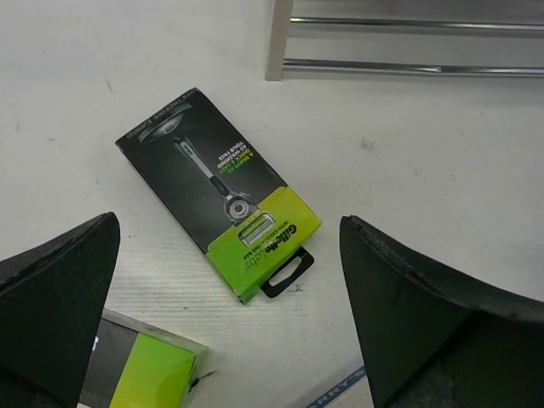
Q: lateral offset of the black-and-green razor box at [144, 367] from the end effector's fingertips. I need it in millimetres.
left 62

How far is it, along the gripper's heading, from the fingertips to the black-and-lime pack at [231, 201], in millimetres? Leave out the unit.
132

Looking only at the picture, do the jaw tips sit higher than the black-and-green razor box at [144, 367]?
yes

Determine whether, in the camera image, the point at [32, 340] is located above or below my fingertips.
below

